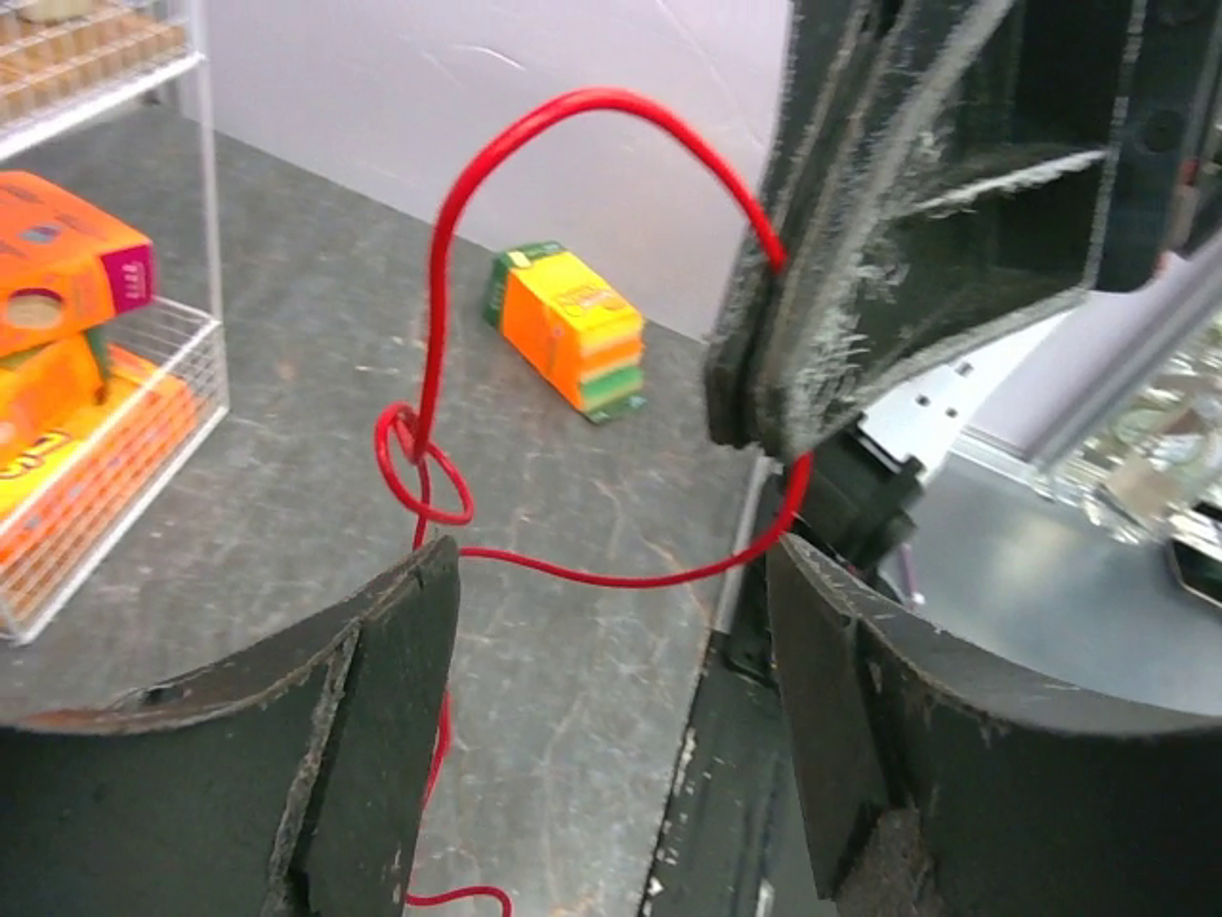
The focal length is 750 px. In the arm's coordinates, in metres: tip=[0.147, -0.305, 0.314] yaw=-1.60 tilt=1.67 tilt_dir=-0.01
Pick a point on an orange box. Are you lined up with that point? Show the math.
Orange box: at (52, 530)
Going straight down, the gripper lands at: (611, 558)
Offset right in the image ≈ -0.238 m
Offset up in the image ≈ 0.161 m
Image right, in the arm's axes = (cos(yaw), sin(yaw)) = (cos(-1.60), sin(-1.60)) = (-0.029, -1.000)
Image up, in the arm's axes = (-sin(yaw), cos(yaw)) = (1.000, -0.029)
Move = offset right × image right + offset up × image up = -0.238 × (-0.029, -1.000) + 0.161 × (1.000, -0.029) = (0.168, 0.233) m
Goal = tip + move = (0.147, -0.305) + (0.168, 0.233) = (0.315, -0.072) m
Length of the move = √(0.168² + 0.233²) = 0.287 m
Lined up (within 0.02 m)? 0.287 ≥ 0.02, so no
